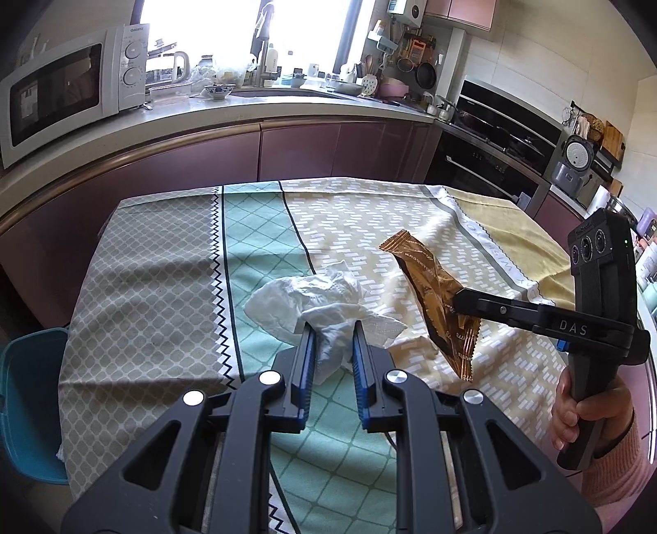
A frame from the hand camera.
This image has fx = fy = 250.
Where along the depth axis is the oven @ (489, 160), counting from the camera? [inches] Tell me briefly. The z-distance from the camera to the oven @ (489, 160) is 52.5 in.
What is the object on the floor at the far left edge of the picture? It is a blue-teal plastic bin.
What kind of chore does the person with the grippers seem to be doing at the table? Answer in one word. Cleaning
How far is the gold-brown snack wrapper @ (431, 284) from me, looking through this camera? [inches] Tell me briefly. The distance from the camera to the gold-brown snack wrapper @ (431, 284) is 7.1 in.
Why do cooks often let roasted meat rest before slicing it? Resting helps the meat hold on to its juices, so less runs out when it is cut.
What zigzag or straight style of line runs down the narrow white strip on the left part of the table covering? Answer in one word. Zigzag
